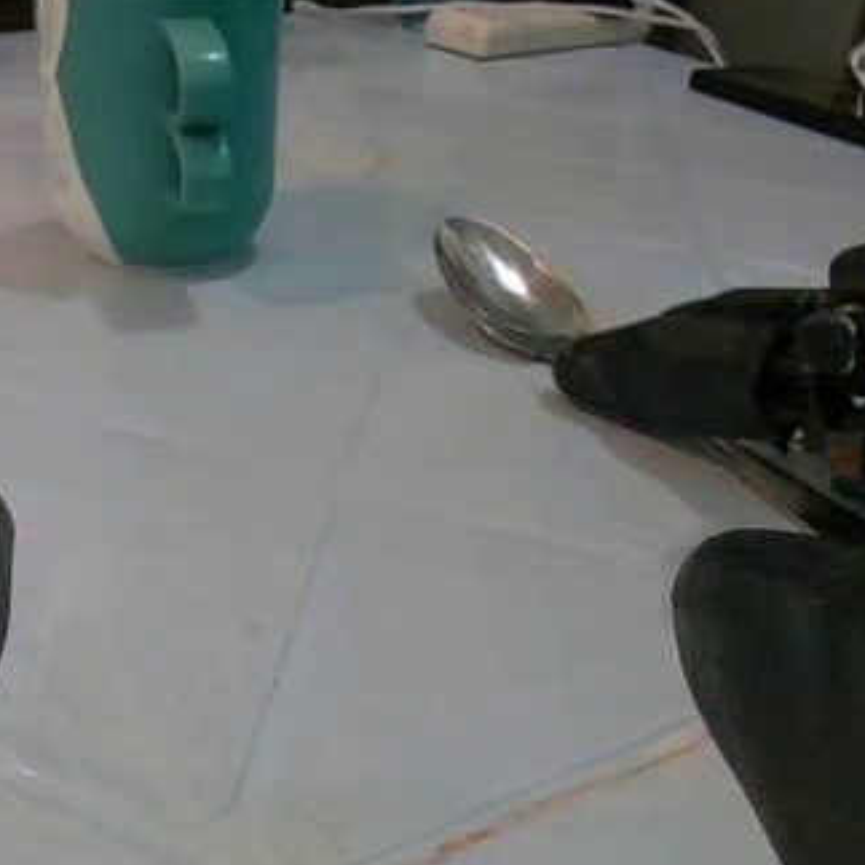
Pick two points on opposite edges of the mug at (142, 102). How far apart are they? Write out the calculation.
Actual size ≈ 7.5 cm
Opposite edges: (44, 99), (277, 107)
Size in the image = √((277 - 44)² + (107 - 99)²) = 233 px
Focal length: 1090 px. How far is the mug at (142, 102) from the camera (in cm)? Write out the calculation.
Distance = focal length × actual size / size in the image = 1090 × 7.5 / 233 = 35.1 cm
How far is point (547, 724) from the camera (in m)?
0.20
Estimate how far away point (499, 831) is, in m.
0.18
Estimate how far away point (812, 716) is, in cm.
8.2
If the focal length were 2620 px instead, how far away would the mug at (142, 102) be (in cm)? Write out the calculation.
Distance = focal length × actual size / size in the image = 2620 × 7.5 / 233 = 84.3 cm
